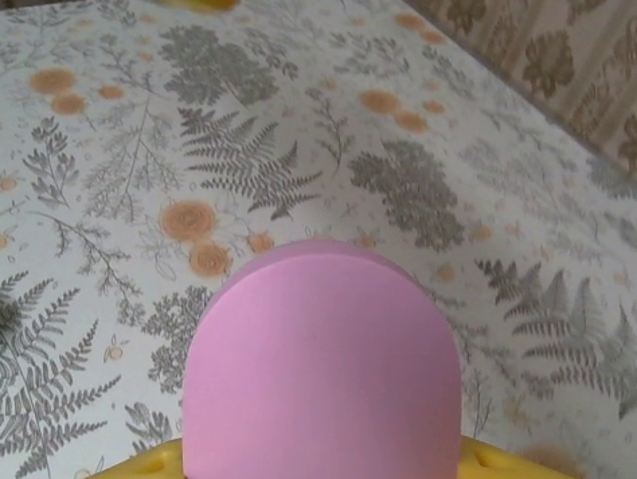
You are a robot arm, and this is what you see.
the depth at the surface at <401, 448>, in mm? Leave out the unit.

69

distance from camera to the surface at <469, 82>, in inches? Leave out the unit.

22.5

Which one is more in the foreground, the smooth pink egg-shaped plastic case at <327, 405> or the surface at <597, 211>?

smooth pink egg-shaped plastic case at <327, 405>

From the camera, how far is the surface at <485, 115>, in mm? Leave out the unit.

534

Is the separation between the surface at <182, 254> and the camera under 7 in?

no

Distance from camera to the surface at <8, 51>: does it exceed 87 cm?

no

